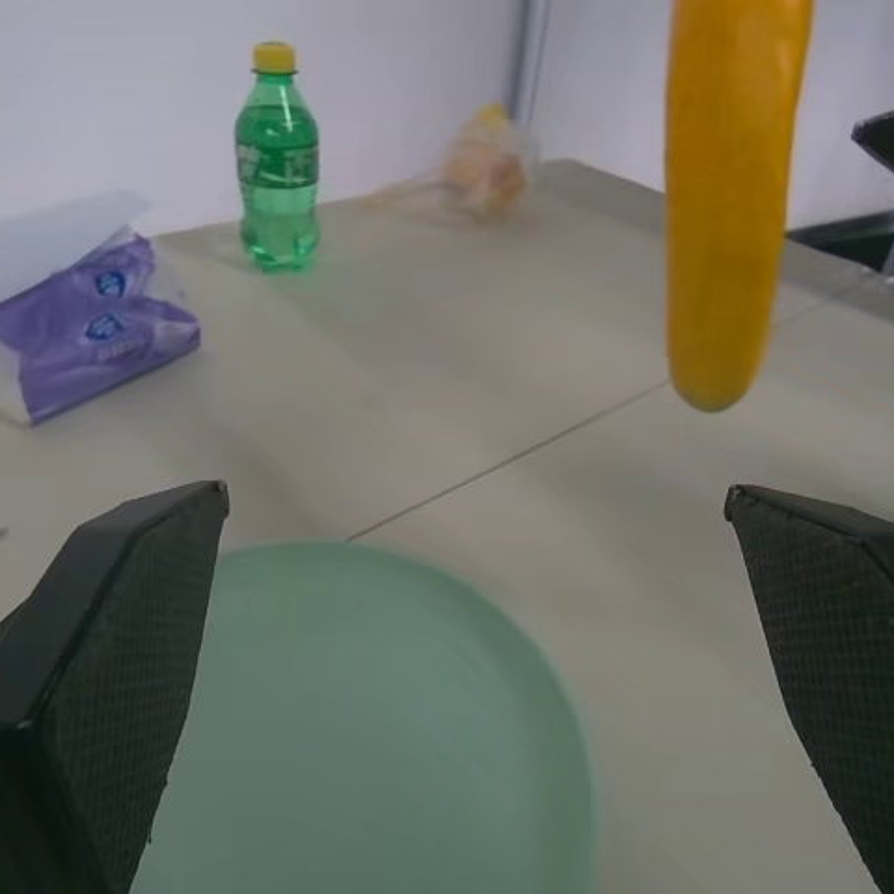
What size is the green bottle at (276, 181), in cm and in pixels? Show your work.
Physical size ~ 15.8 cm
Edges: (276, 43), (276, 269)
Size in the image = 269 - 43 = 226 px
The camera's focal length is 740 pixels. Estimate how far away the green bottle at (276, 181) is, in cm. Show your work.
Depth = focal length * physical size / size in the image = 740 * 15.8 / 226 = 51.7 cm
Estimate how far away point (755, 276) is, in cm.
20.6
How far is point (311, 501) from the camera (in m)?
0.36
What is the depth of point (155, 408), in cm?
41.9
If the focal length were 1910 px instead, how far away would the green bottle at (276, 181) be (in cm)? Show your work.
Depth = focal length * physical size / size in the image = 1910 * 15.8 / 226 = 133.5 cm
